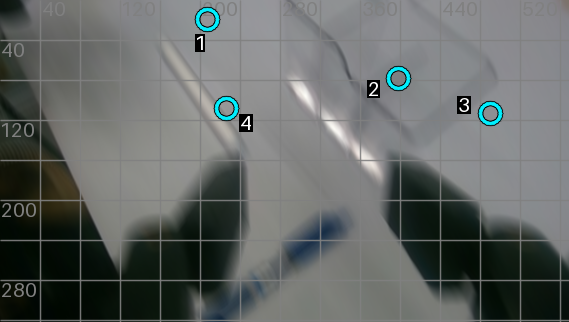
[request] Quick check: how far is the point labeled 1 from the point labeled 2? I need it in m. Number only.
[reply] 0.222
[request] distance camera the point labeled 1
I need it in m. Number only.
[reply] 0.316
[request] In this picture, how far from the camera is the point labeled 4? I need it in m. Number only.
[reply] 0.275
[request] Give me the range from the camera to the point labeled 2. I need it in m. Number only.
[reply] 0.199
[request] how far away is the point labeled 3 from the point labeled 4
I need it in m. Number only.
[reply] 0.245
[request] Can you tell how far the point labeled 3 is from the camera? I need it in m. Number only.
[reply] 0.268
